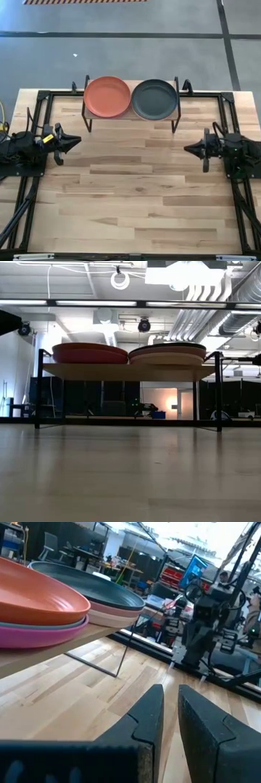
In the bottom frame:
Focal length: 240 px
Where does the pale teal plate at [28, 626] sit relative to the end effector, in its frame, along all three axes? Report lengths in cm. left by 10.7 cm, up by 1.3 cm and forward by 8.3 cm
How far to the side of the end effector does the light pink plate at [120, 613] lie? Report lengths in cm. left by 5.9 cm
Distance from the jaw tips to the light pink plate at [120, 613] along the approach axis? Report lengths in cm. about 25.5 cm
